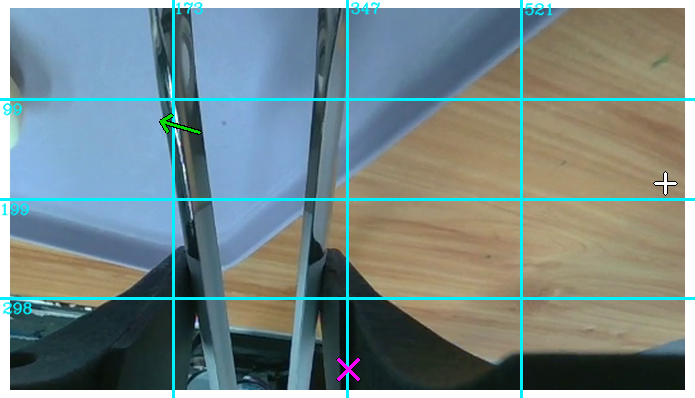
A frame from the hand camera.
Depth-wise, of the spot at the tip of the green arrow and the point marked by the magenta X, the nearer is the point marked by the magenta X.
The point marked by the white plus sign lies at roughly 9.5 inches from the camera.
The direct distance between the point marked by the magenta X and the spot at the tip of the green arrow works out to 4.8 inches.
